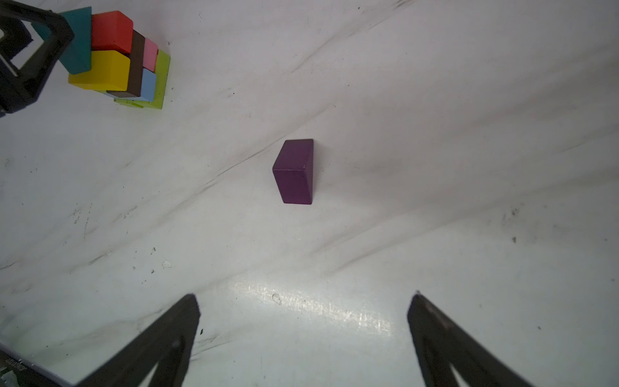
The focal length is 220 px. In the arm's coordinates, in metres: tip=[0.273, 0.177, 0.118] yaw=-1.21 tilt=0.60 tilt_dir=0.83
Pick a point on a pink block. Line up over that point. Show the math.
Pink block: at (151, 49)
Where the gripper would land: (334, 249)
Offset right in the image: about -0.193 m
Offset up in the image: about 0.197 m
Image right, in the arm's axes = (cos(yaw), sin(yaw)) = (cos(-1.21), sin(-1.21)) = (0.353, -0.936)
Image up, in the arm's axes = (-sin(yaw), cos(yaw)) = (0.936, 0.353)
Move = offset right * image right + offset up * image up = -0.193 * (0.353, -0.936) + 0.197 * (0.936, 0.353) = (0.116, 0.250) m
Target = tip + move = (0.273, 0.177) + (0.116, 0.250) = (0.389, 0.427) m
Length of the move = sqrt(0.116^2 + 0.250^2) = 0.276 m
Lined up before moving (within 0.02 m)? 0.276 >= 0.02, so no
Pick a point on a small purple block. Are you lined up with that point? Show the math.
Small purple block: at (293, 167)
Where the gripper would land: (334, 249)
Offset right in the image: about -0.028 m
Offset up in the image: about 0.067 m
Image right, in the arm's axes = (cos(yaw), sin(yaw)) = (cos(-1.21), sin(-1.21)) = (0.353, -0.936)
Image up, in the arm's axes = (-sin(yaw), cos(yaw)) = (0.936, 0.353)
Move = offset right * image right + offset up * image up = -0.028 * (0.353, -0.936) + 0.067 * (0.936, 0.353) = (0.053, 0.050) m
Target = tip + move = (0.273, 0.177) + (0.053, 0.050) = (0.326, 0.227) m
Length of the move = sqrt(0.053^2 + 0.050^2) = 0.073 m
Lined up (within 0.02 m)? 0.073 >= 0.02, so no
